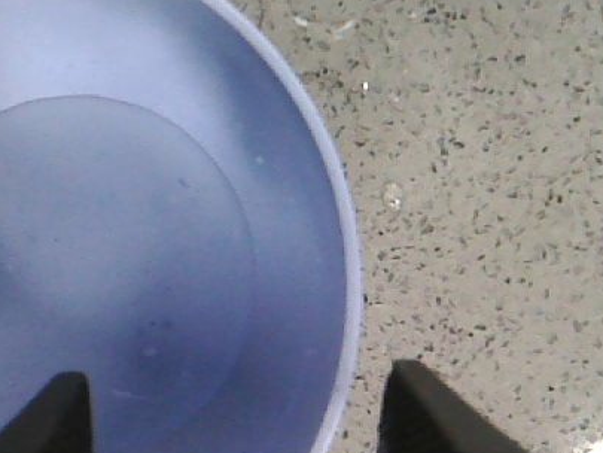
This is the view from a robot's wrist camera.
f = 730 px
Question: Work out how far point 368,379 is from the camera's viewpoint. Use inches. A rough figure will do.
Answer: 9 in

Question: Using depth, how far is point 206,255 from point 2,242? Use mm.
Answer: 59 mm

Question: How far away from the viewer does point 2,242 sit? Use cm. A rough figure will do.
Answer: 20 cm

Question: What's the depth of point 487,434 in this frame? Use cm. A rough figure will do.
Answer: 9 cm

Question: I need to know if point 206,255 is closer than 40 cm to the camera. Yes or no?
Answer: yes

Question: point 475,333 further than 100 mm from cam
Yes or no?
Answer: yes

